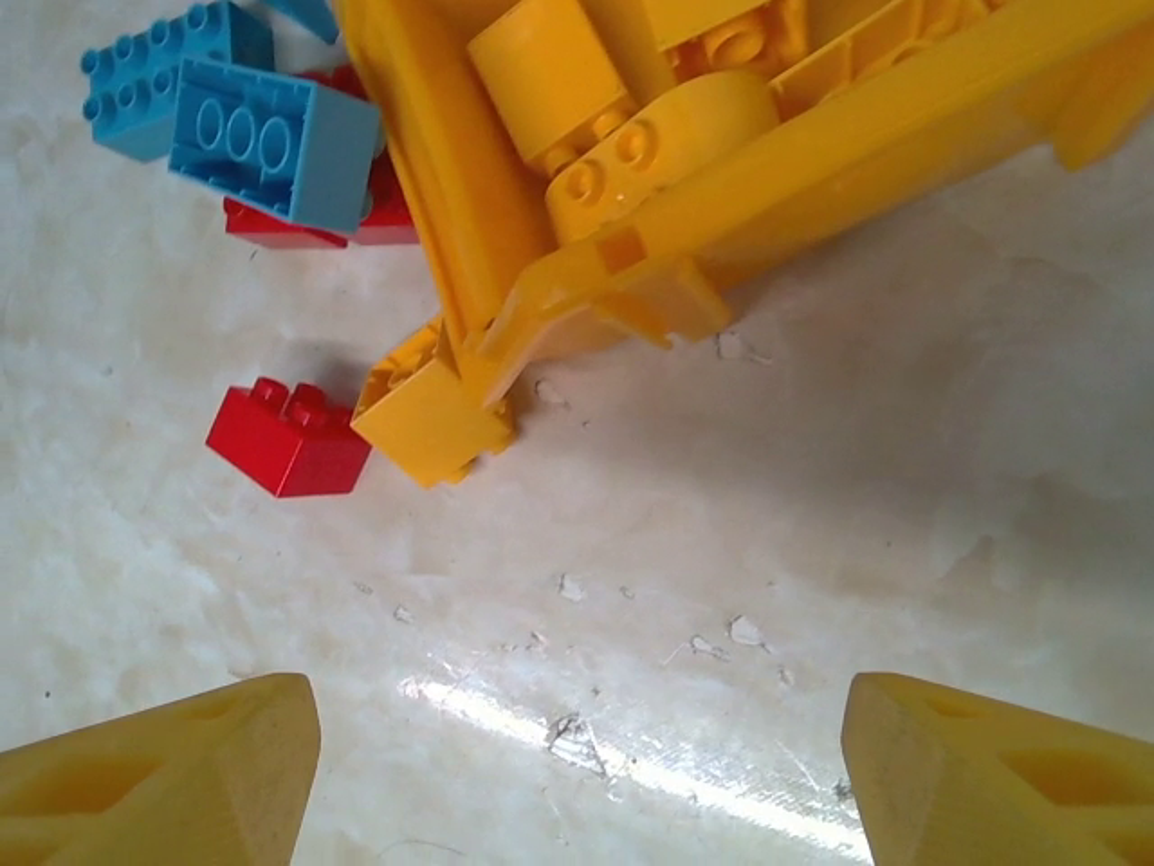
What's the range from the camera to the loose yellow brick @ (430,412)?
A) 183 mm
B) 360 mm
A)
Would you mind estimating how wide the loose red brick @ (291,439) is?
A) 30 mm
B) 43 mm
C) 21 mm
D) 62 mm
B)
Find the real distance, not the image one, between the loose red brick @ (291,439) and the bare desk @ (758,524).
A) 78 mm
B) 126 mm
B)
